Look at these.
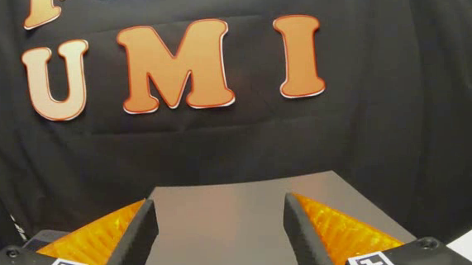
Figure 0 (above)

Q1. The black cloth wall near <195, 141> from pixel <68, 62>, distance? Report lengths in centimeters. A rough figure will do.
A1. About 58 centimetres.

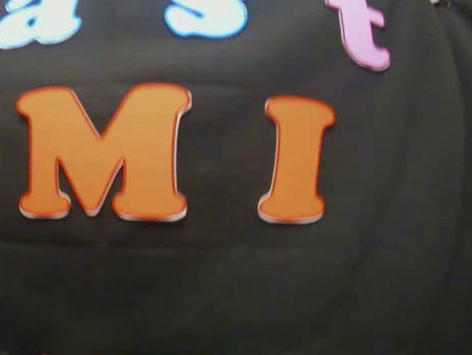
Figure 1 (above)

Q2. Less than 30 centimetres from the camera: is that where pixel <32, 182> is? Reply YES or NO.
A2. NO.

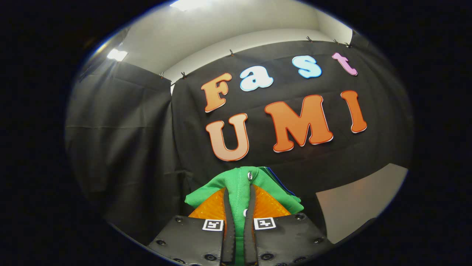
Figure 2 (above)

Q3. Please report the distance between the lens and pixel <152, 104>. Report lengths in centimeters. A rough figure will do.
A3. About 75 centimetres.

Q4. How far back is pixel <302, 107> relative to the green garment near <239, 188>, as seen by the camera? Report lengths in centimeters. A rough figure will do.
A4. About 54 centimetres.

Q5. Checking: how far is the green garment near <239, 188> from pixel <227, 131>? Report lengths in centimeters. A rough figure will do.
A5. About 73 centimetres.

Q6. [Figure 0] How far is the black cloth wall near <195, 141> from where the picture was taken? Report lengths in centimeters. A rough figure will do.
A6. About 93 centimetres.

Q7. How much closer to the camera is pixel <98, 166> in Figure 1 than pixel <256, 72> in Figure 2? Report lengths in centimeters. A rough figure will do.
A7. 12 centimetres.

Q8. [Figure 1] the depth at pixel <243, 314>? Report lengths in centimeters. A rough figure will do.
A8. About 77 centimetres.

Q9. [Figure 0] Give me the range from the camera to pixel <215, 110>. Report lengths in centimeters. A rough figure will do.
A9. About 91 centimetres.

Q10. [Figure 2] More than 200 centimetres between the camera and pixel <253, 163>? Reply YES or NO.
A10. NO.

